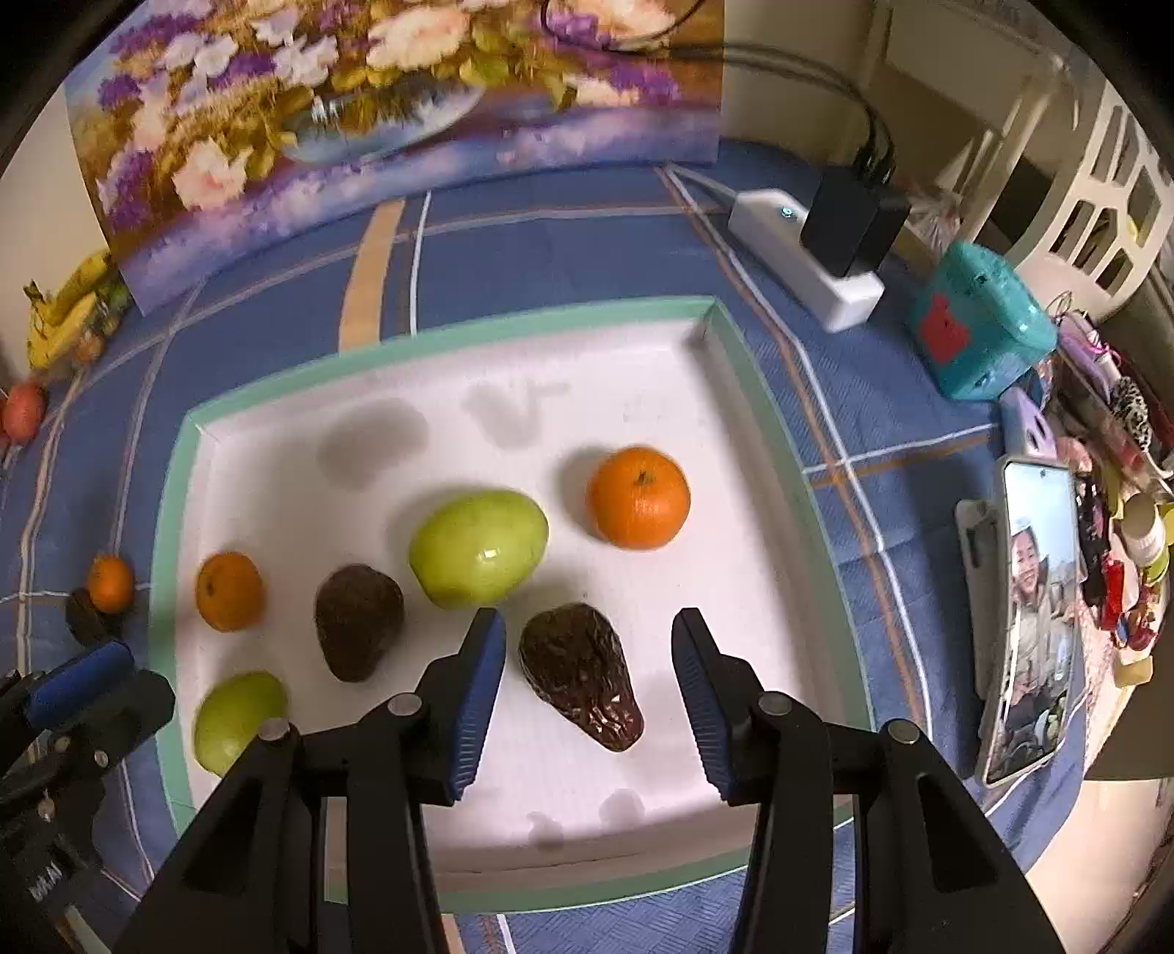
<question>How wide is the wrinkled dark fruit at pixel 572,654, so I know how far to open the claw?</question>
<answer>3.0 cm</answer>
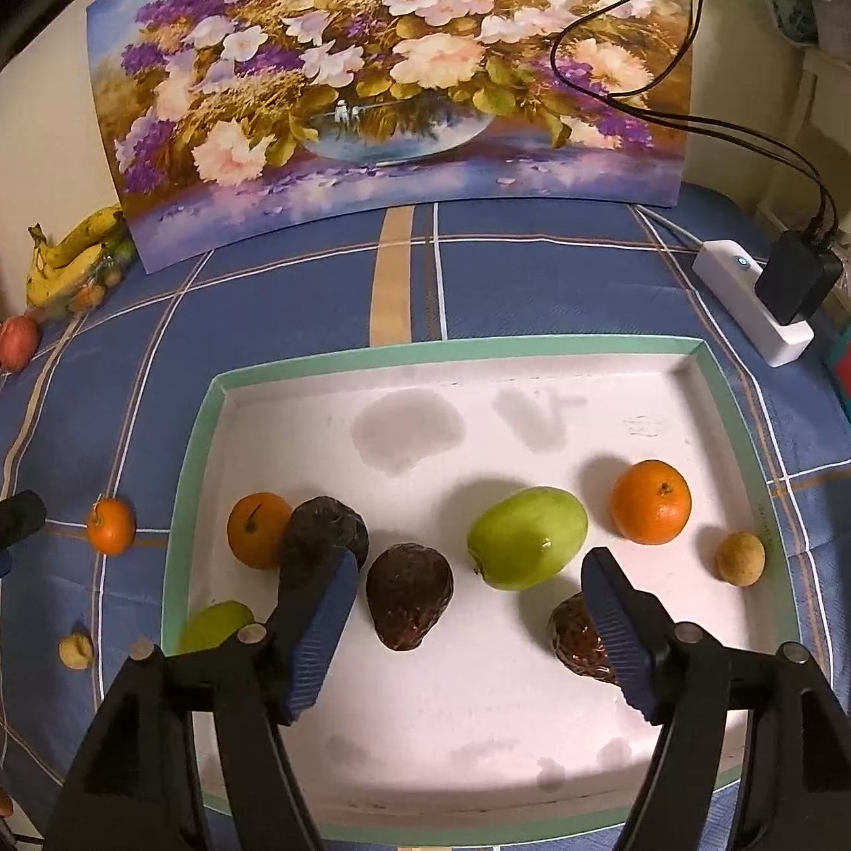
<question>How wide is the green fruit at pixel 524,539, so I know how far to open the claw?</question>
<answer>4.8 cm</answer>
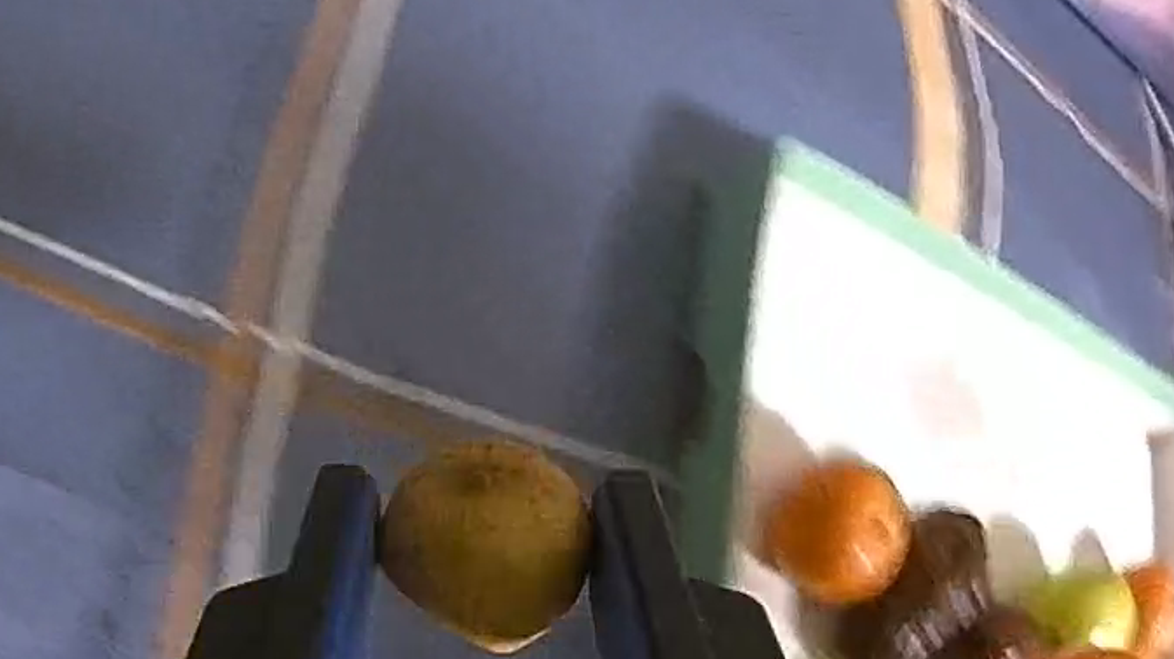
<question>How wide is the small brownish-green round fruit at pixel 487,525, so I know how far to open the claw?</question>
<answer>2.2 cm</answer>
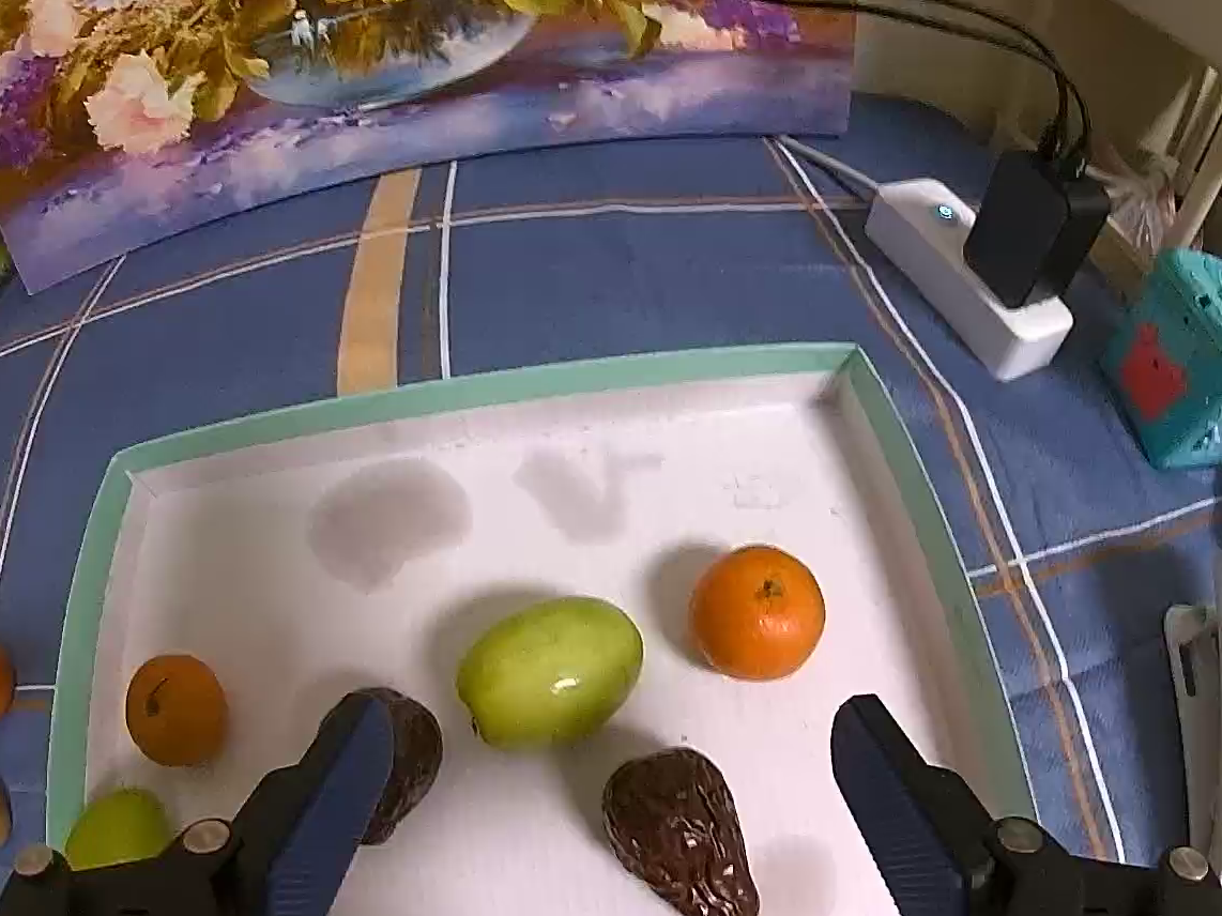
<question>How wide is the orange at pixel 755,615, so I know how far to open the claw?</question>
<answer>3.7 cm</answer>
